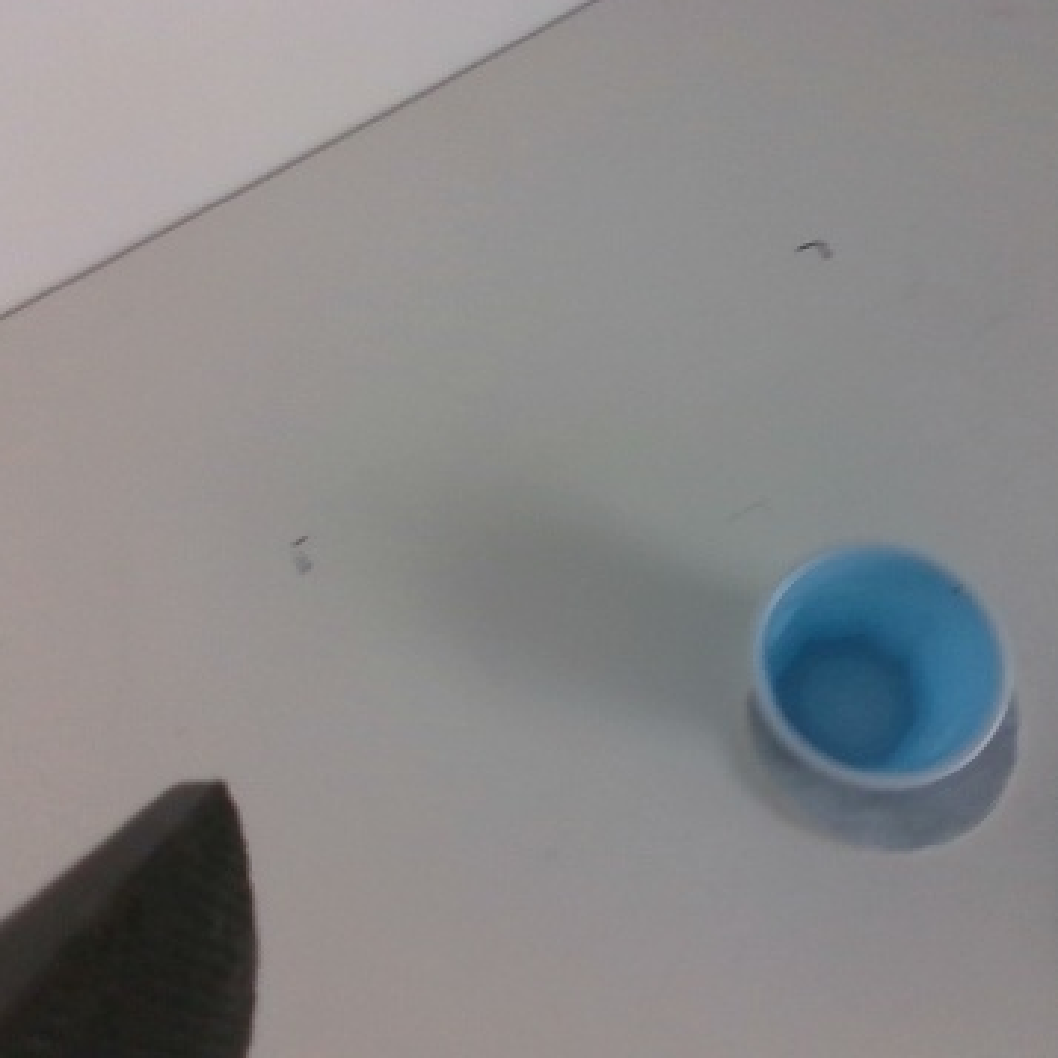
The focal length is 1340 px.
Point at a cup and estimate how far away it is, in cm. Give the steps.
Position in the image: (881, 668)
Endpoints: (757, 668), (1009, 668)
Apparent span = 1009 - 757 = 252 px
True span ≈ 8.0 cm
Depth = focal length * true span / apparent span = 1340 * 8.0 / 252 = 42.5 cm
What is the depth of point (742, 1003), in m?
0.42
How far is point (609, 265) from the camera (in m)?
0.54
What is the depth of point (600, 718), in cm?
45.6
